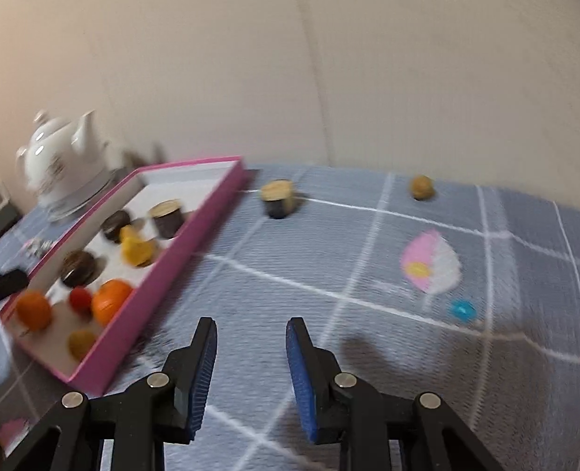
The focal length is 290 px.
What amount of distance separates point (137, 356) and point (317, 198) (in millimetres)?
222

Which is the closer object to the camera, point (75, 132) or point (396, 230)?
point (396, 230)

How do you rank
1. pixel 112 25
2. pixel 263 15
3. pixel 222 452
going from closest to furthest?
pixel 222 452
pixel 263 15
pixel 112 25

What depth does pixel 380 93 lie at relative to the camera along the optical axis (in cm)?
27.1

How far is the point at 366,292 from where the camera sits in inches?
7.65

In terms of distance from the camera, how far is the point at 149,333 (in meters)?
0.189

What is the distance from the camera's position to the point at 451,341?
151mm

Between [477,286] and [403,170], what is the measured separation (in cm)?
17.6

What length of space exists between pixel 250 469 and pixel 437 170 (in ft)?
1.064

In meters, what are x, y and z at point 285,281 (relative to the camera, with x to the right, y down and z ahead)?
(-0.003, 0.034, 0.214)

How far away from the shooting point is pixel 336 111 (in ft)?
1.005

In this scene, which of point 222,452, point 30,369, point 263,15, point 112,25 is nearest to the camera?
point 222,452

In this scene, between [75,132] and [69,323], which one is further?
[75,132]

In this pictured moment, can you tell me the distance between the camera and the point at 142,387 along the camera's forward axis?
0.066 metres

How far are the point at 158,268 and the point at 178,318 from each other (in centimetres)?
4.3

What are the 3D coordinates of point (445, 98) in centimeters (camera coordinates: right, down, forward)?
(16.3, -13.9, 24.1)

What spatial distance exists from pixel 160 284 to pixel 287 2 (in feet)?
1.026

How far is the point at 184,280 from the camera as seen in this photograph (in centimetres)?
23.0

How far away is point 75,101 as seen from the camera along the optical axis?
45.8 cm

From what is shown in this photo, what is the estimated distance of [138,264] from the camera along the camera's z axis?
246mm

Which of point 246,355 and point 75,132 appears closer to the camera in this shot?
point 246,355

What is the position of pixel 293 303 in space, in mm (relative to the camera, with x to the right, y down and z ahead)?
(3, 47, 196)

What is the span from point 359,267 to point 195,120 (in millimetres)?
329
